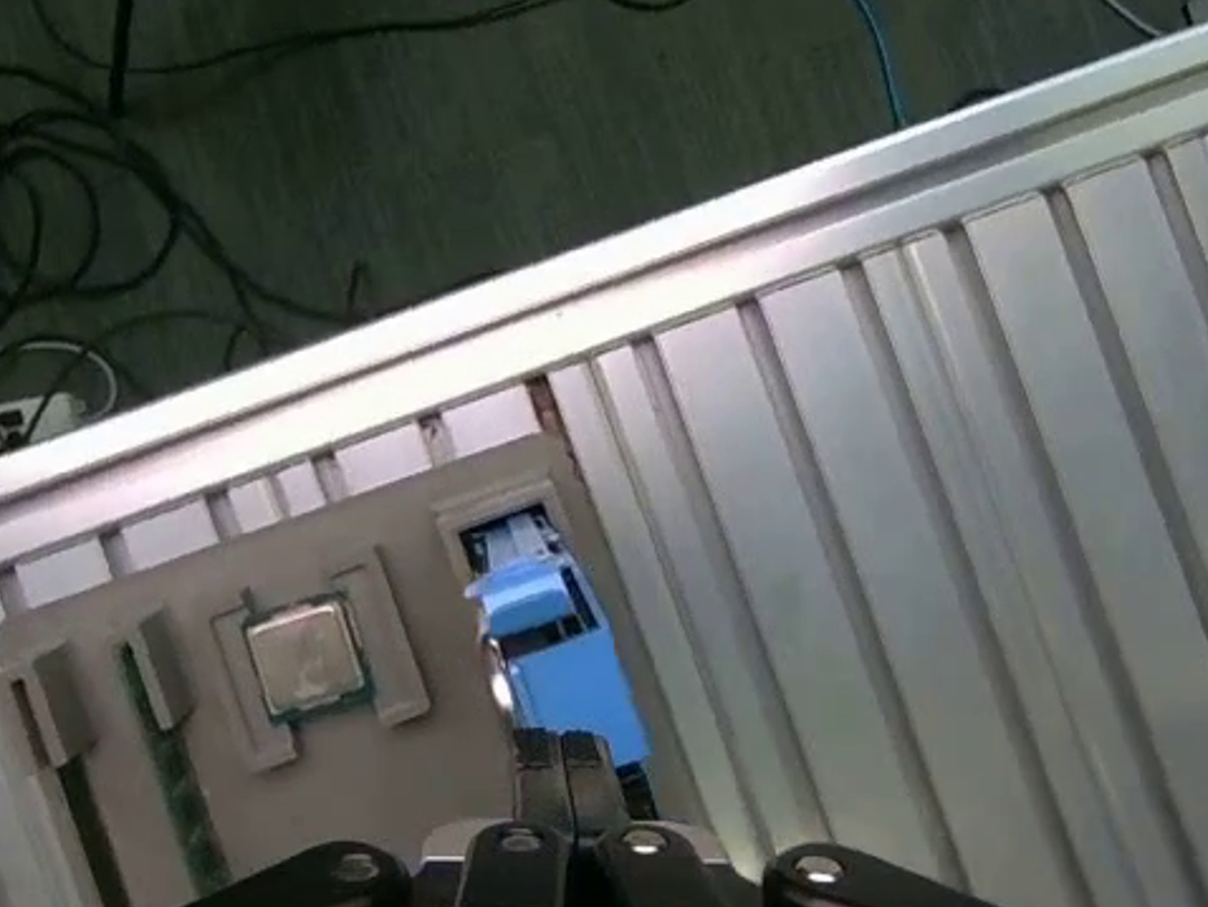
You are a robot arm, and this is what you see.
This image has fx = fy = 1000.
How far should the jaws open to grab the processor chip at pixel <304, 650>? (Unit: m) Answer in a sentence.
The processor chip at pixel <304, 650> measures 0.034 metres across.
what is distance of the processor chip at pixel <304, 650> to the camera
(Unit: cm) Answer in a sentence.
Along the camera's viewing axis, the processor chip at pixel <304, 650> is 33.1 centimetres out.
